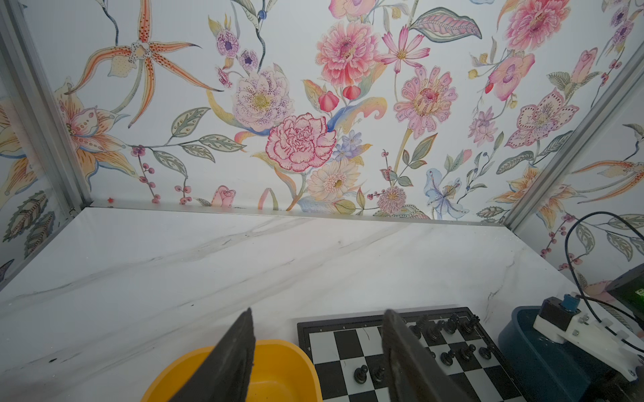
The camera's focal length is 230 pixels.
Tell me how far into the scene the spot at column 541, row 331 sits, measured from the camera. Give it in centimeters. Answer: around 31.8 centimeters
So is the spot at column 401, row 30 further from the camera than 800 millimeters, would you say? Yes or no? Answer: no
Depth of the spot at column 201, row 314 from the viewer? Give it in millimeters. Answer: around 328 millimeters
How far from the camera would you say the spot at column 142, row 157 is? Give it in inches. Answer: around 18.2 inches
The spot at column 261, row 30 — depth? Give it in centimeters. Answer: around 39.5 centimeters
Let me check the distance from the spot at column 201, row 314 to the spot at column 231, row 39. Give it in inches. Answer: around 16.6 inches
